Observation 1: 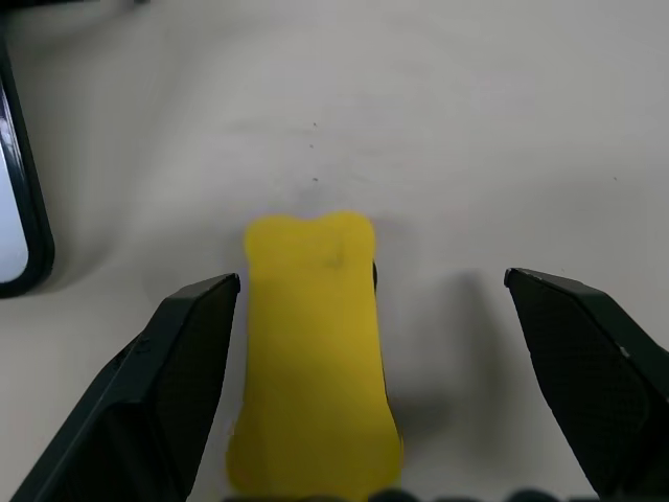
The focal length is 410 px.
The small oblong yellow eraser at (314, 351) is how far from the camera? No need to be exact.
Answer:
~95 millimetres.
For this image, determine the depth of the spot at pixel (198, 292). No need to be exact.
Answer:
~81 millimetres.
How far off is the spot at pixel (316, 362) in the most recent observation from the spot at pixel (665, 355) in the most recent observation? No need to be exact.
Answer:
~64 millimetres.
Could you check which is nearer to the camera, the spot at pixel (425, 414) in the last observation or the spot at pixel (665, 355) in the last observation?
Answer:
The spot at pixel (665, 355) in the last observation.
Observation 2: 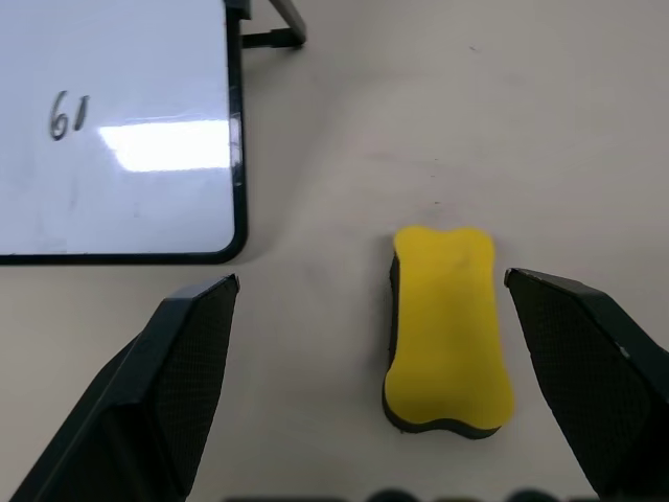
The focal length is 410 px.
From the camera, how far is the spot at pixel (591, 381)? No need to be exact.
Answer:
~71 millimetres.
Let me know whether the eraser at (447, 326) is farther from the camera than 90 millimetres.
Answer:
Yes.
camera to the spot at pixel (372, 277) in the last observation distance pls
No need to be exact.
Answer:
~161 millimetres.
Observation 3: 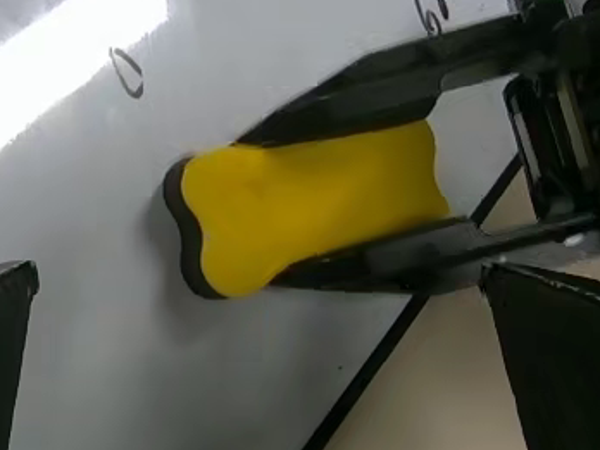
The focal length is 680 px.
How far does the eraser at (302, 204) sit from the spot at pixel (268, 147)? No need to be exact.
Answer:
~15 millimetres.
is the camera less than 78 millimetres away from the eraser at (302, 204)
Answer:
No.
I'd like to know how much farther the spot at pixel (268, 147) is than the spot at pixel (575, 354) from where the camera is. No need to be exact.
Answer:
~68 millimetres.
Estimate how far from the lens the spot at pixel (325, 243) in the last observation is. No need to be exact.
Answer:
~154 millimetres.
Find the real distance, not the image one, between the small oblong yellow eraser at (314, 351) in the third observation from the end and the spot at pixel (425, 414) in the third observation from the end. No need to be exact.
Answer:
~34 millimetres.
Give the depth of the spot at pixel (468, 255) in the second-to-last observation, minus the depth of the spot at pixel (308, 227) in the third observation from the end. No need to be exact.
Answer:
36 millimetres.
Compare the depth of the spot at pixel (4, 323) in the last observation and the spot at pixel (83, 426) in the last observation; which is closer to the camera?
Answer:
The spot at pixel (4, 323) in the last observation.
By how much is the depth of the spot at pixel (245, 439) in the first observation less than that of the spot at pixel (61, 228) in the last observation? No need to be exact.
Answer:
53 millimetres.
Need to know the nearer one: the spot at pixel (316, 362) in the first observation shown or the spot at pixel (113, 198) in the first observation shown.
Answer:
The spot at pixel (316, 362) in the first observation shown.
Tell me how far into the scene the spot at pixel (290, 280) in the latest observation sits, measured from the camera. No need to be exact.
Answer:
~155 millimetres.
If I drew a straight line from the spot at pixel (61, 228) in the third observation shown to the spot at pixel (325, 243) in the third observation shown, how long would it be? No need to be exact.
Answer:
~58 millimetres.
